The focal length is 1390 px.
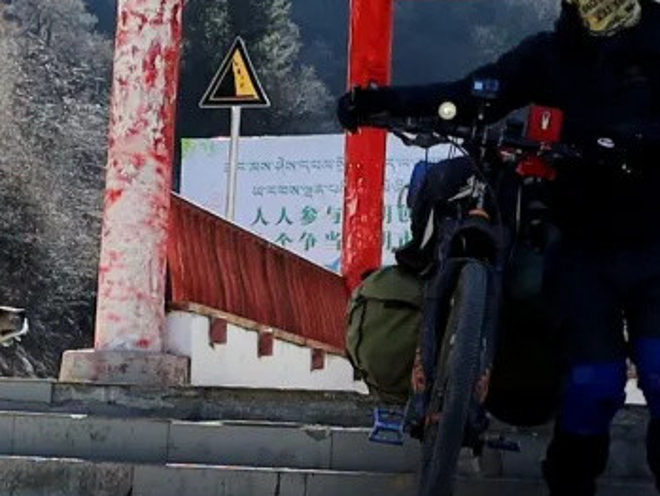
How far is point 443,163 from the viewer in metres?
4.26

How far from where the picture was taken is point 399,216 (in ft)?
94.3

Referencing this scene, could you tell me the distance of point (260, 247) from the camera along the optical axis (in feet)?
34.8

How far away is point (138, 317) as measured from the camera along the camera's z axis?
7596 millimetres

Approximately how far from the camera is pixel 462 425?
374 cm

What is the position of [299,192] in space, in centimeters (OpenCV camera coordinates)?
(-62, -119, 2978)

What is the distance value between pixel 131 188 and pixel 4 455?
6.13 ft

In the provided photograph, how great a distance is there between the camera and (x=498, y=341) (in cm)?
410

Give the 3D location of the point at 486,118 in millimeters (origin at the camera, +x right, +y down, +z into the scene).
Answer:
(458, -376, 4017)

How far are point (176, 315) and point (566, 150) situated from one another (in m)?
4.53

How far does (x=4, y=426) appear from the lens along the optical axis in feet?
21.3

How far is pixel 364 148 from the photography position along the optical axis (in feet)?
40.6

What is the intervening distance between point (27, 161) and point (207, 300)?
2669 cm

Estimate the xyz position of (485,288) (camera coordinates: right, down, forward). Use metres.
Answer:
(0.43, 0.11, 3.83)

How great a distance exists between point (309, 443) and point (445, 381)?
2.20m

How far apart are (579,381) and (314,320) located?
7962 millimetres

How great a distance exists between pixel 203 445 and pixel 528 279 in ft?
7.73

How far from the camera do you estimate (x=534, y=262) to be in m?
4.21

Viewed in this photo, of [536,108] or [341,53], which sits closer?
[536,108]
